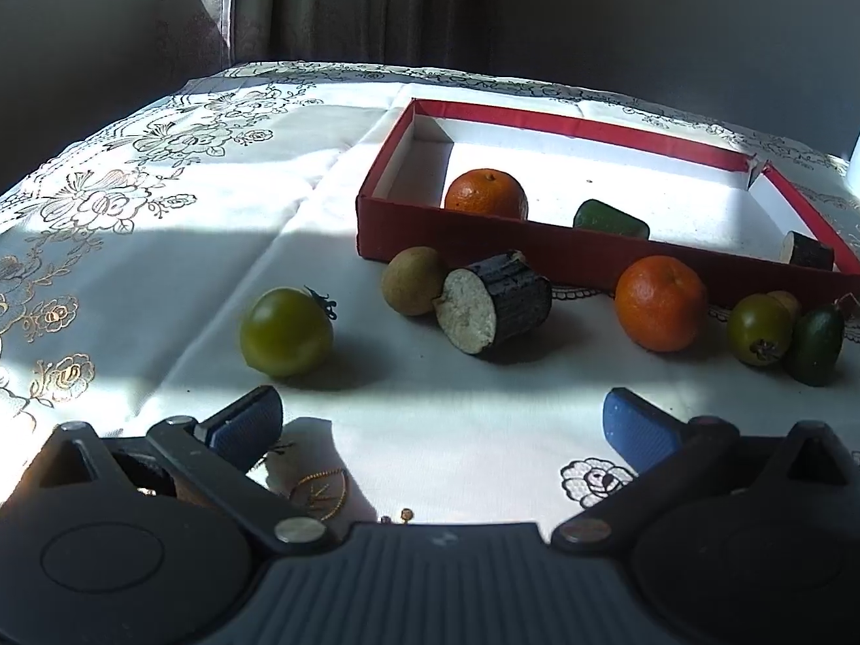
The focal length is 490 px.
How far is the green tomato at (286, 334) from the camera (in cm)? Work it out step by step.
Actual size ≈ 3.2 cm
Endpoints: (286, 288), (286, 377)
Size in the image = 377 - 288 = 89 px
Distance = focal length · actual size / size in the image = 490 · 3.2 / 89 = 17.6 cm
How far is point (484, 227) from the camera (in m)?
0.22
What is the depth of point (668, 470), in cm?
7.5
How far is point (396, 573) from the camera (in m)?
0.05
